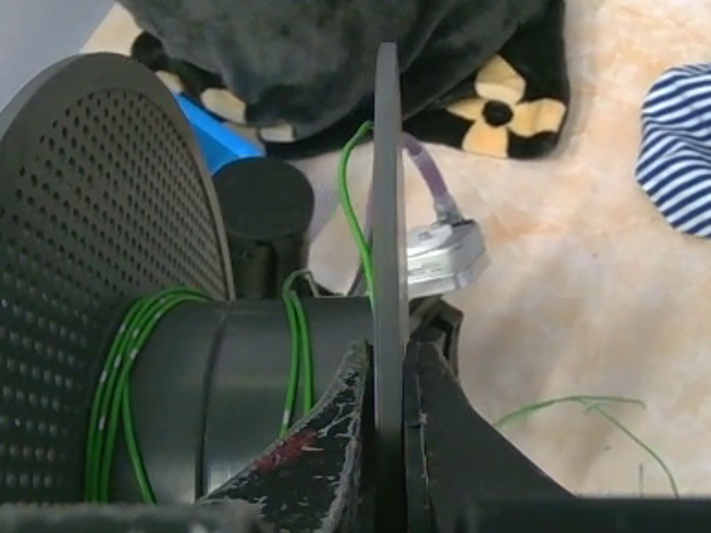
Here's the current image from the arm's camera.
From this vantage point, how far off is pixel (274, 390)? 16.5 cm
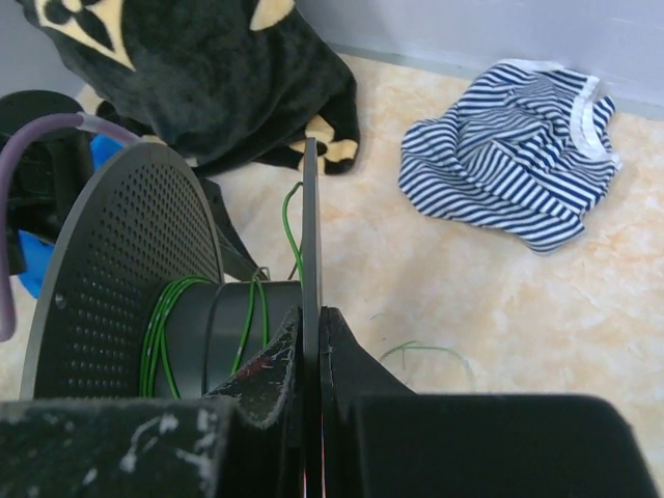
From this vantage point, how far off is pixel (390, 228)? 54.8 cm
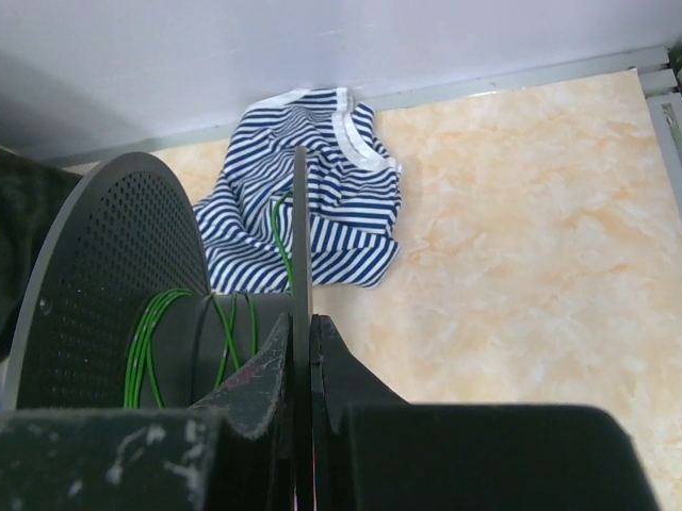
From this vantage point, how far off is pixel (581, 127)? 47.4 cm
